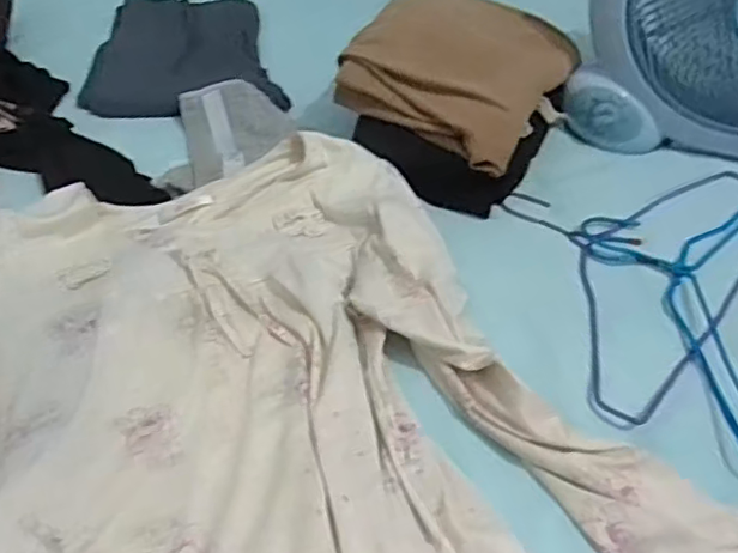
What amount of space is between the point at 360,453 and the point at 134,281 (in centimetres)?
24.7

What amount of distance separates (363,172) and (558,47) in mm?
298

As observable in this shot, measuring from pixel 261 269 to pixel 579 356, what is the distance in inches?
10.90

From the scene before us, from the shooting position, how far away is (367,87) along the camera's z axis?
0.718 metres

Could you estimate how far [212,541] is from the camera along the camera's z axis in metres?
0.455

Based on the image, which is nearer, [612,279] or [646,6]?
[612,279]

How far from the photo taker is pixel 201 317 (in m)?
0.576

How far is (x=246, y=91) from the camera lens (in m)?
0.812

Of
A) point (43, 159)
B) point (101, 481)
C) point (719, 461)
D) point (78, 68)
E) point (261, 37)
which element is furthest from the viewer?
point (261, 37)

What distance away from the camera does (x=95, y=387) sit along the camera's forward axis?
0.498 meters

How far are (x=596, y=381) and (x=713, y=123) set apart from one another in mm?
376

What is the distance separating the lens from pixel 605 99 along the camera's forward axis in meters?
0.805

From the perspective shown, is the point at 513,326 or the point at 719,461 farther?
the point at 513,326

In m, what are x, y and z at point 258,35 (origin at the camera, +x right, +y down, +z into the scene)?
(-0.160, -0.347, 1.008)

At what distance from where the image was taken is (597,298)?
2.127ft

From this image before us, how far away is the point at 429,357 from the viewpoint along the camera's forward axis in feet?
1.850

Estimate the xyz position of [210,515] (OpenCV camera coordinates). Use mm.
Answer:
(-107, 161, 470)

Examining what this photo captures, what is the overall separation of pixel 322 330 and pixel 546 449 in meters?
0.187

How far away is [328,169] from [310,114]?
8.14 inches

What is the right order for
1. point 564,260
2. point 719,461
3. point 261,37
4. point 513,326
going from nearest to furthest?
point 719,461 < point 513,326 < point 564,260 < point 261,37

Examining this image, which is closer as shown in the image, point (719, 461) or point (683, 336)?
point (719, 461)

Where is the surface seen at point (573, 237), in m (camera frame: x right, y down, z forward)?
(0.196, -0.038, 0.713)

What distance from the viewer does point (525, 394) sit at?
0.503m
